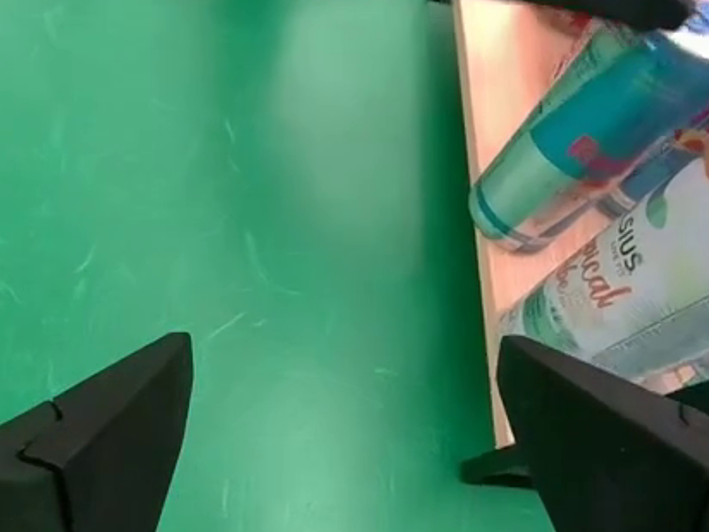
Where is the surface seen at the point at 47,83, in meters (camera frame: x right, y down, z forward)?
(-0.201, -0.119, 0.343)

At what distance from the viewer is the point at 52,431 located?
0.063m

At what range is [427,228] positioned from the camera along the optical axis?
374mm

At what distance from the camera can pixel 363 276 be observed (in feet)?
1.121

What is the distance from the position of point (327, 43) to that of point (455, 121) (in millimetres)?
116

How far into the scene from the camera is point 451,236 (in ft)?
1.236

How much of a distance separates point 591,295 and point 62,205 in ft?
0.899

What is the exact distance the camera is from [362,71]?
1.417ft

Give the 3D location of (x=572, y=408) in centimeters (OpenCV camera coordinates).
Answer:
(3.2, 2.1, 8.7)

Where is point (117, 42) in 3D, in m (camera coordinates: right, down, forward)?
(-0.167, -0.158, 0.377)

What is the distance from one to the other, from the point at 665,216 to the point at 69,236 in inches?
11.05

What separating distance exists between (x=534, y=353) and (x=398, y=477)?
0.211m

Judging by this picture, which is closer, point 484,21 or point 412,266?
point 412,266

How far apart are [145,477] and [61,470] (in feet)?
0.084

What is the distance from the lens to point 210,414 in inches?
10.86

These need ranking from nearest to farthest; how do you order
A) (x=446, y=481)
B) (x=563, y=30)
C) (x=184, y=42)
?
(x=446, y=481) < (x=184, y=42) < (x=563, y=30)

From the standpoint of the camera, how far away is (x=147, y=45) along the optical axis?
38.3 centimetres

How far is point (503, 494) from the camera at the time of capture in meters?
0.301

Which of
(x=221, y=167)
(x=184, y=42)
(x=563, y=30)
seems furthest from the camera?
(x=563, y=30)

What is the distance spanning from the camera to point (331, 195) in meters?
0.364

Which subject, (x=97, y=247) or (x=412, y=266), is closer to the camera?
(x=97, y=247)

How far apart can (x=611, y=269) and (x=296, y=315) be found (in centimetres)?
16.5

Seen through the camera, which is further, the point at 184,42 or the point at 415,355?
the point at 184,42
